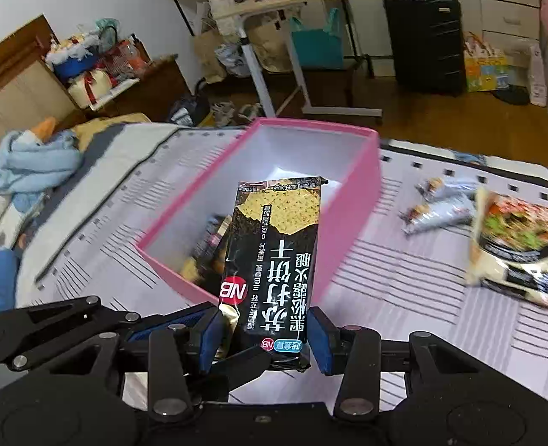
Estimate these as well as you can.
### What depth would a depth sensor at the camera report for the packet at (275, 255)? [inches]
It's 5.9 inches away.

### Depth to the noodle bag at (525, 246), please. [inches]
10.8 inches, roughly.

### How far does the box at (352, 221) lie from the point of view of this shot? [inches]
The box at (352, 221) sits about 14.8 inches away.

